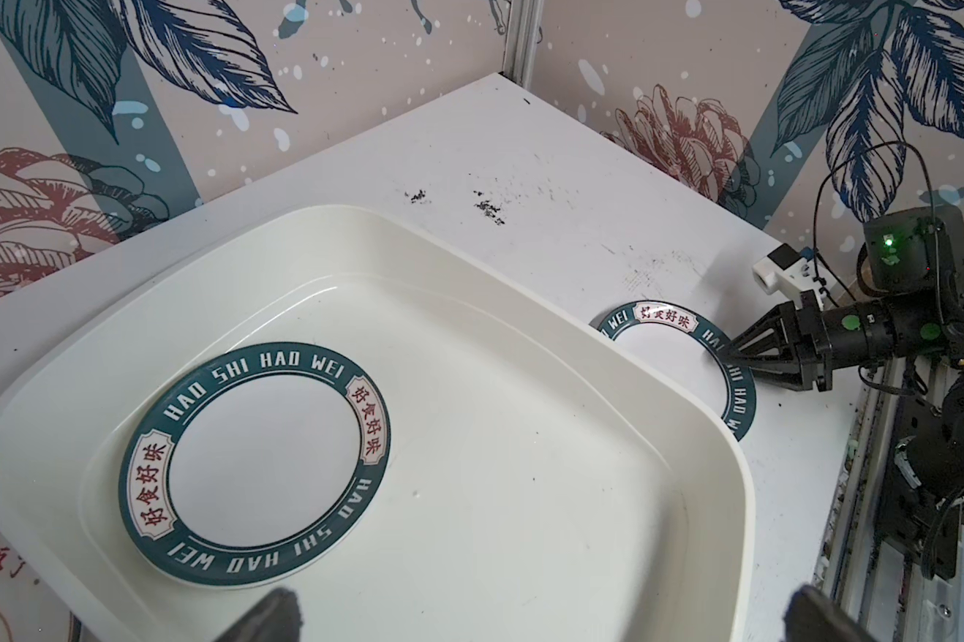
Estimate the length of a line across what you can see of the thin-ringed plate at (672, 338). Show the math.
Physical size ≈ 17.1 cm
Opposite edges: (627, 303), (755, 405)
Size in pixels = sqrt((755 - 627)^2 + (405 - 303)^2) = 164 px
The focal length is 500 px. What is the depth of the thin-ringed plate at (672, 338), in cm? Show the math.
Distance = focal length * physical size / size in pixels = 500 * 17.1 / 164 = 52.1 cm
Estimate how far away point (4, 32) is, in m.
0.375
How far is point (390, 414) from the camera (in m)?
0.442
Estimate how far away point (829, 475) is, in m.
0.502
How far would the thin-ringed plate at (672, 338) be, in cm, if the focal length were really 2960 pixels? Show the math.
Distance = focal length * physical size / size in pixels = 2960 * 17.1 / 164 = 308.6 cm
